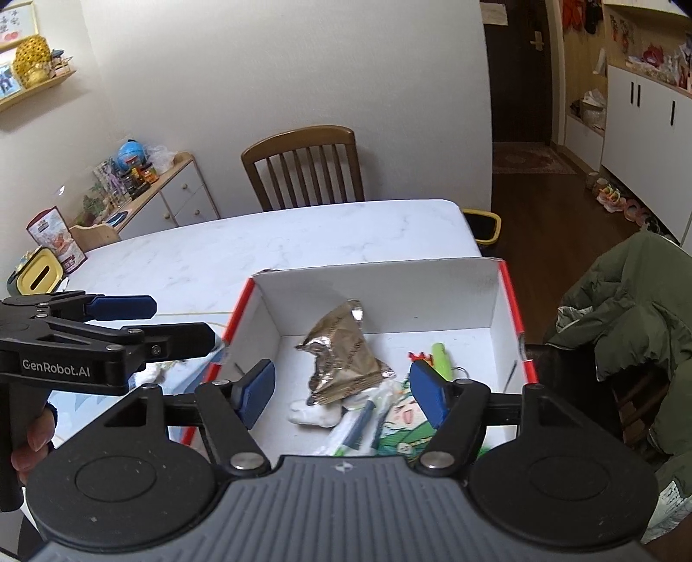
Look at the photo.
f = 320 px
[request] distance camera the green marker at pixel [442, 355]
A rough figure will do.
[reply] 324 mm
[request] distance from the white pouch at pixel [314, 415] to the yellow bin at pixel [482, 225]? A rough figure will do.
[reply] 1225 mm
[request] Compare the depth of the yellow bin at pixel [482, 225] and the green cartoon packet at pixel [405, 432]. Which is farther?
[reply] the yellow bin
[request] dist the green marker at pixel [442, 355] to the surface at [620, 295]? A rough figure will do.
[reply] 435 mm
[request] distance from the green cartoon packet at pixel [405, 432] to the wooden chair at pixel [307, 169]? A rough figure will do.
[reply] 1157 mm
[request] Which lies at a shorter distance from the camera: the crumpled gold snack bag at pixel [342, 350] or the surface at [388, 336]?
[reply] the crumpled gold snack bag at pixel [342, 350]
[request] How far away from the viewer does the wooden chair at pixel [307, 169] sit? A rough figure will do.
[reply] 1215 mm
